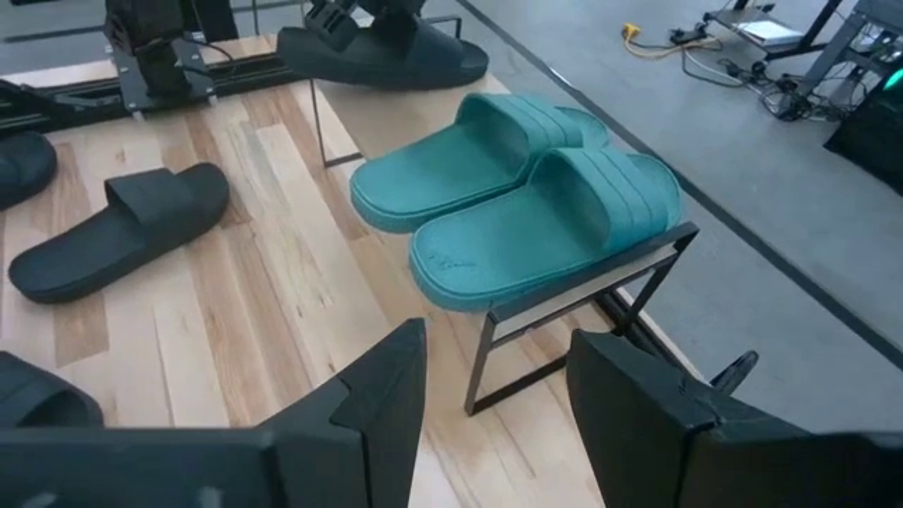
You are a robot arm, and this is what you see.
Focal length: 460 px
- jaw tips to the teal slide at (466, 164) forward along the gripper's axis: 31.9 cm
